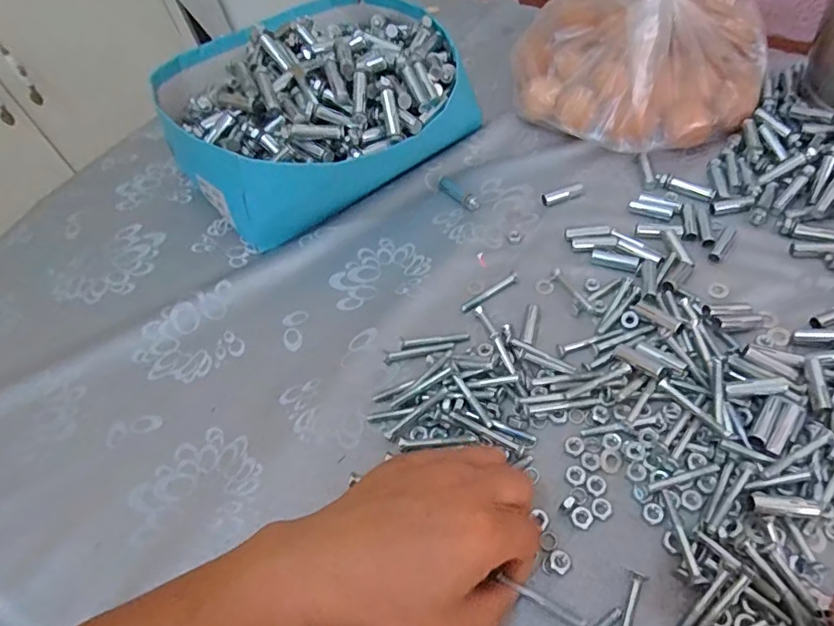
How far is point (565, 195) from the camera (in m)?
0.50
